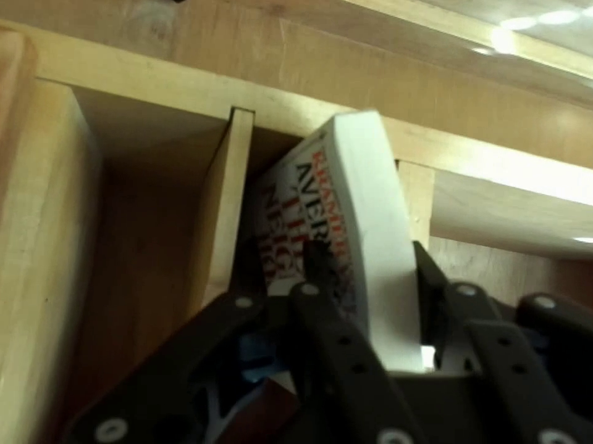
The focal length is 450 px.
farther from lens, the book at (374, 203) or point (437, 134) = point (437, 134)
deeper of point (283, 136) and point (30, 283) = point (283, 136)
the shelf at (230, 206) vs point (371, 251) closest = point (371, 251)
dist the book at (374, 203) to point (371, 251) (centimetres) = 1.5
